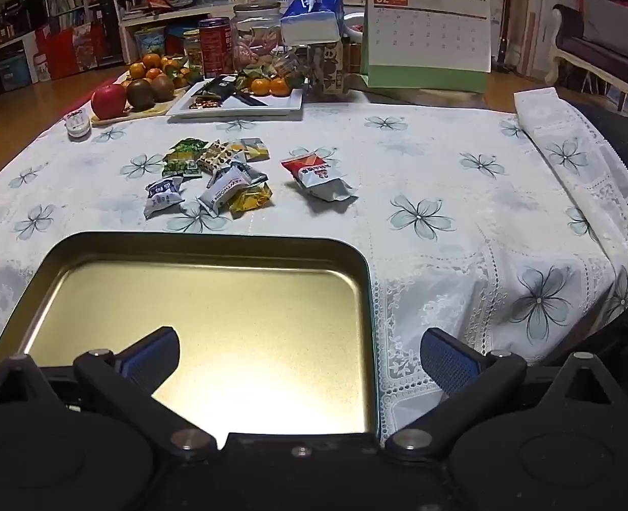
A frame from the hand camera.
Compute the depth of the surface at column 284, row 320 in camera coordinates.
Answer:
30.6 centimetres.
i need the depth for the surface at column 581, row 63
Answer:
164.4 centimetres.
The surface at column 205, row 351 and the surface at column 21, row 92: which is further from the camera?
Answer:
The surface at column 21, row 92.
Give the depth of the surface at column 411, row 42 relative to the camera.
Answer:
61.5 centimetres.
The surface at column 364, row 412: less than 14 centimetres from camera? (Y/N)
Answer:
N.
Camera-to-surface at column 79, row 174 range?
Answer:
50.5 centimetres.
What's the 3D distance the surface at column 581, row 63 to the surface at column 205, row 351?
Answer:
250.0 centimetres.
